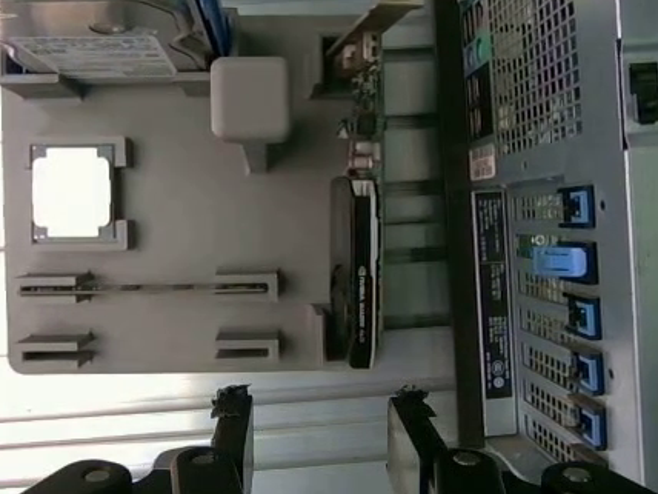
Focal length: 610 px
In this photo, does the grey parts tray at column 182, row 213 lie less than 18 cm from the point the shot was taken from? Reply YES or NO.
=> NO.
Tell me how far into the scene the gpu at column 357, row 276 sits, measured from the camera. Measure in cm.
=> 28.4
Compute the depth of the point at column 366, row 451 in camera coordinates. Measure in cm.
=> 37.2
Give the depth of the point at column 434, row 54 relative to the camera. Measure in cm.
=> 35.9
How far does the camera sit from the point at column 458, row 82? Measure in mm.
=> 351
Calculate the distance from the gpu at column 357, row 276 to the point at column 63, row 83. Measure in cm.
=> 18.5
